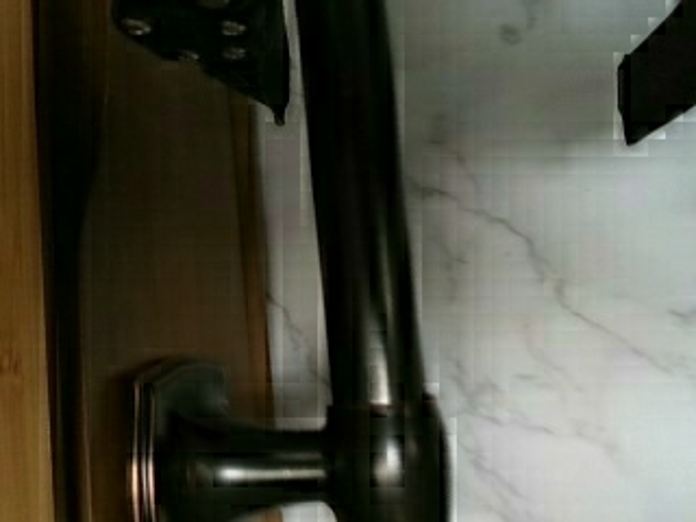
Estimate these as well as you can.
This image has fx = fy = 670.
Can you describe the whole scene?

A dark metal bar handle with copper-colored edges on its base is seen up close, attached to a brown wooden surface. Behind it is a pale, marble-like surface with grey veins, and a strip of lighter wood runs along the left side. Dark pieces, probably parts of a gripper, reach in from the top left and the right.

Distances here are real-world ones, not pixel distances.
How far are the spot at (468, 103) and the spot at (196, 455) from each other?

148mm

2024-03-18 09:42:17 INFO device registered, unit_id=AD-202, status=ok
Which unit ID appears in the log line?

The unit ID is AD-202.

Give me the direct distance from the point at (164, 251) to the handle at (359, 272).

49mm

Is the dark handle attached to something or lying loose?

Attached to the wood

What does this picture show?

It shows a close-up of a dark metal handle mounted on brown wood, with a white, grey-veined surface behind it.

